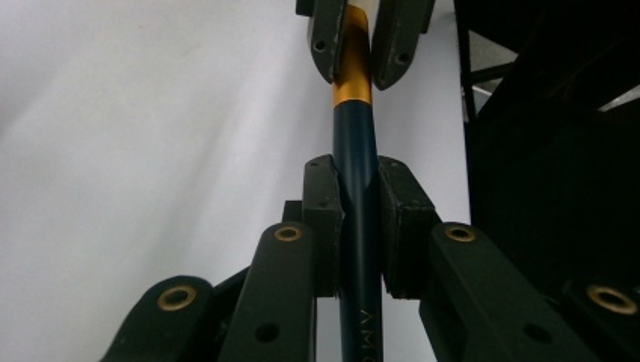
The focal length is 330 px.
(1) How far is the dark blue handle seen at (x=360, y=196) from me, looking through this camera?
[A] 13.3 cm
[B] 8.7 cm
Solution: [B] 8.7 cm
(2) What's the camera's distance to the spot at (x=181, y=147)?
[A] 12.1 cm
[B] 8.2 cm
[C] 5.6 cm
[D] 17.8 cm
Solution: [D] 17.8 cm
(3) What's the z-distance of the spot at (x=110, y=159) from the camera?
[A] 35.7 cm
[B] 16.4 cm
Solution: [B] 16.4 cm
(4) Please estimate how far the spot at (x=110, y=159) lies from the dark blue handle seen at (x=360, y=196).
[A] 7.4 cm
[B] 14.0 cm
Solution: [B] 14.0 cm
(5) Given the spot at (x=556, y=193) and the spot at (x=335, y=68), return the one closer to the camera.
[A] the spot at (x=335, y=68)
[B] the spot at (x=556, y=193)
Solution: [A] the spot at (x=335, y=68)
(6) is the spot at (x=180, y=77) more distant from the lens than the spot at (x=299, y=254)
[A] Yes
[B] No
Solution: [A] Yes
(7) I'd like the distance from the camera to the spot at (x=94, y=296).
[A] 21.9 cm
[B] 13.7 cm
[C] 8.5 cm
Solution: [B] 13.7 cm
